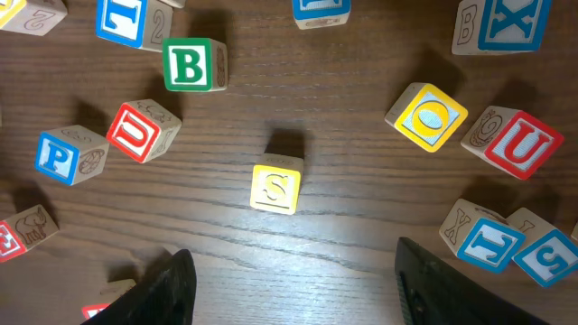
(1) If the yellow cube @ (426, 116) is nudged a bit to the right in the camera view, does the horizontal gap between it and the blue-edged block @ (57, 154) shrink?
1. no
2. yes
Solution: 1
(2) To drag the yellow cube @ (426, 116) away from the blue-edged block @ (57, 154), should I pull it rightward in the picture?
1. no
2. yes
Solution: 2
